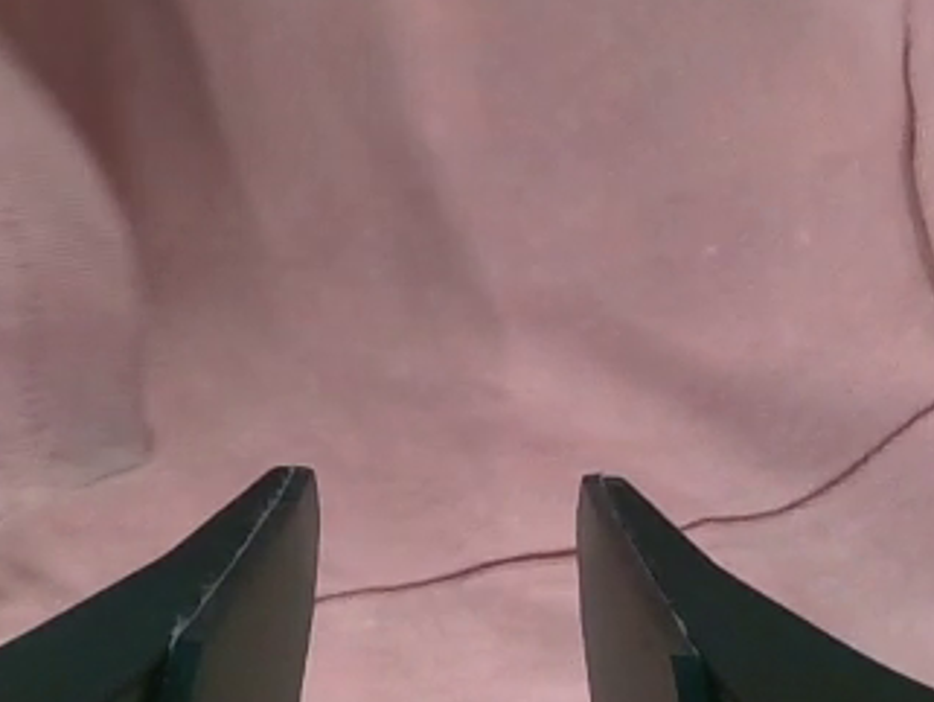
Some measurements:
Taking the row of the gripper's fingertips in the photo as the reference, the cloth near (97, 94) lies above it.
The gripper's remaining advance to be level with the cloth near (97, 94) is 56 mm.
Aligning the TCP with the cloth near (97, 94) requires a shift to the left.
